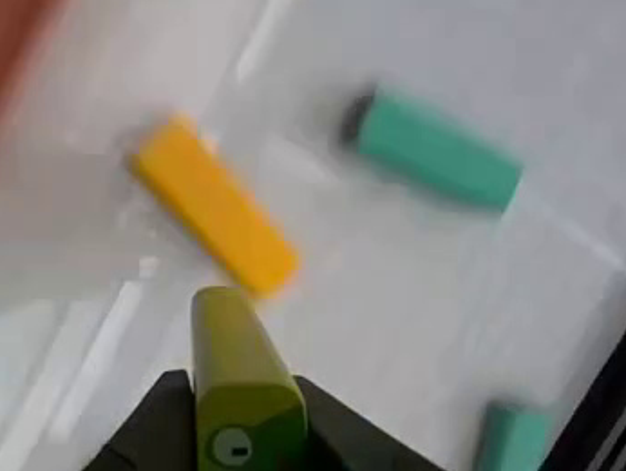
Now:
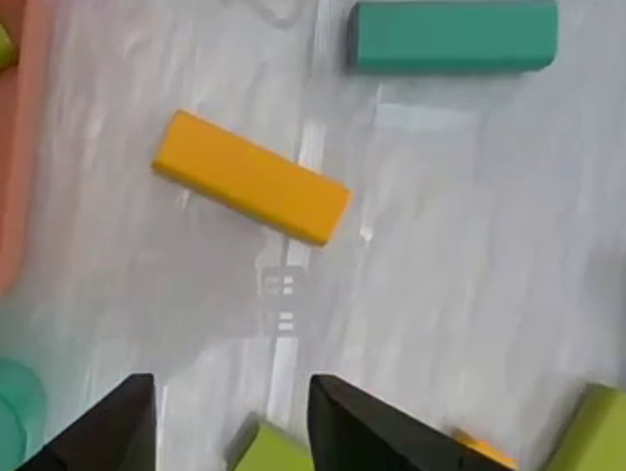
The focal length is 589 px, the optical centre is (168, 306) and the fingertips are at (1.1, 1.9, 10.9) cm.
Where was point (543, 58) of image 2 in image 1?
[499, 202]
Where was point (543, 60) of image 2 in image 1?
[497, 210]
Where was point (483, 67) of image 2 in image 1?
[451, 190]
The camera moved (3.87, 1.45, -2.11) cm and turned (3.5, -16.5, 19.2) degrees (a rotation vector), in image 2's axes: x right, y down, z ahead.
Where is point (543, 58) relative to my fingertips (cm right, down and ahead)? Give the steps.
In image 1: (499, 202)
Lens distortion: small
Corrected for the turn = (499, 202) rotated by (-3.5, 16.5, -19.2) degrees = (697, 62)
Parallax in x = 697 - 543 = 154 px
Pixels from centre = 697 - 168 = 529 px
Depth = (focal length * move right - pixels from centre * move ahead) / parallax = (589 * 3.87 - 529 * (-2.11)) / 154 = (2279.43 - (-1116.19)) / 154 = 3395.62 / 154 = 22.0 cm
Right of the camera ~ 14.2 cm
Down from the camera ~ -9.4 cm
Offset = (right, down, depth) - fingertips = (14.2, -9.4, 22.0) - (1.1, 1.9, 10.9) = (13.1, -11.3, 11.1) cm
If I closed now, would that point be between the fingertips? no
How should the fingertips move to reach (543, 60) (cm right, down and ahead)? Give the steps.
In image 1: (497, 210)
Lens distortion: small
Corrected for the turn = (497, 210) rotated by (-3.5, 16.5, -19.2) degrees = (698, 72)
Parallax in x = 698 - 543 = 155 px
Pixels from centre = 698 - 168 = 530 px
Depth = (focal length * move right - pixels from centre * move ahead) / parallax = (589 * 3.87 - 530 * (-2.11)) / 155 = (2279.43 - (-1118.3)) / 155 = 3397.73 / 155 = 21.9 cm
Right of the camera ~ 14.2 cm
Down from the camera ~ -9.3 cm
Offset = (right, down, depth) - fingertips = (14.2, -9.3, 21.9) - (1.1, 1.9, 10.9) = (13.1, -11.2, 11.0) cm
If I closed now, would that point be between the fingertips? no
